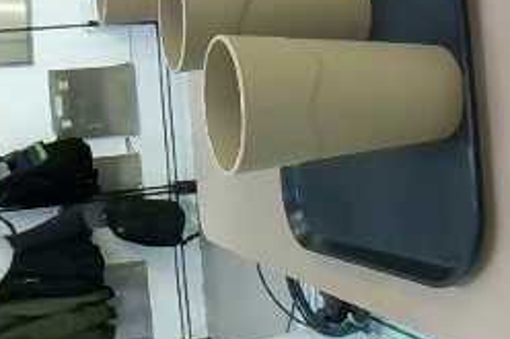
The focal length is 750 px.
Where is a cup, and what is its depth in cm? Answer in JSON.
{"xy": [288, 101], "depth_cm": 42.8}
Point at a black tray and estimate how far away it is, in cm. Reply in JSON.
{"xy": [397, 210], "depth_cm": 58.4}
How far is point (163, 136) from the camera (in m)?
4.314
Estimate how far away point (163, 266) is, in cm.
434.8
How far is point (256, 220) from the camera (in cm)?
92.2
